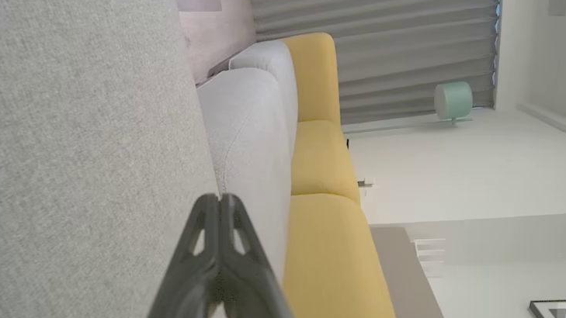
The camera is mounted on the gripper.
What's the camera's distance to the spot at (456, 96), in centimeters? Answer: 324.1cm
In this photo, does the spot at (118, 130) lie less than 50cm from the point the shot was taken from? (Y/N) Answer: Y
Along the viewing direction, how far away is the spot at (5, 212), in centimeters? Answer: 12.0cm
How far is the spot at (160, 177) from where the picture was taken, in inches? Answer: 9.7in
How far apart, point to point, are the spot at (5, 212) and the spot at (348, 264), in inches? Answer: 49.5in
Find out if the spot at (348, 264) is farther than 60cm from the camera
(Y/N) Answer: Y
